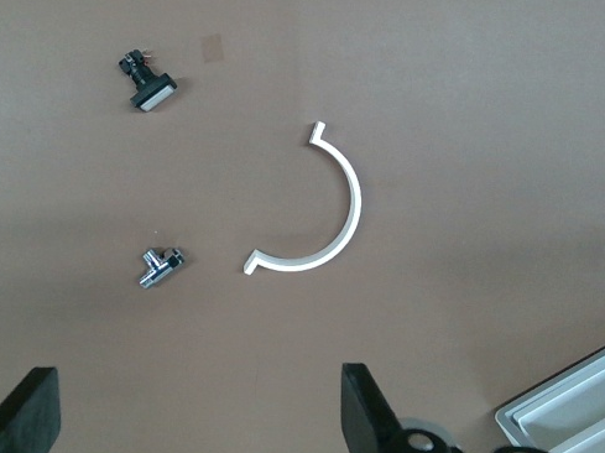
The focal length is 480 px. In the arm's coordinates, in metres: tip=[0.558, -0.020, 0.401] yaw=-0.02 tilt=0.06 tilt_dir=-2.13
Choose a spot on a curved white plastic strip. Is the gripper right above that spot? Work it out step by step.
Curved white plastic strip: pixel (298, 264)
Where the gripper would land: (235, 198)
Gap right in the picture ≈ 0.074 m
Gap up in the picture ≈ -0.078 m
Picture right, in the arm's axes = (cos(yaw), sin(yaw)) = (cos(-0.02), sin(-0.02)) = (1.000, -0.020)
Picture up, in the arm's axes = (-sin(yaw), cos(yaw)) = (0.020, 1.000)
Move = gap right × picture right + gap up × picture up = 0.074 × (1.000, -0.020) + (-0.078) × (0.020, 1.000) = (0.072, -0.079) m
New position = tip + move = (0.558, -0.020) + (0.072, -0.079) = (0.630, -0.099) m
Distance to move = √(0.072² + (-0.079)²) = 0.107 m
Lined up (within 0.02 m)? 0.107 ≥ 0.02, so no
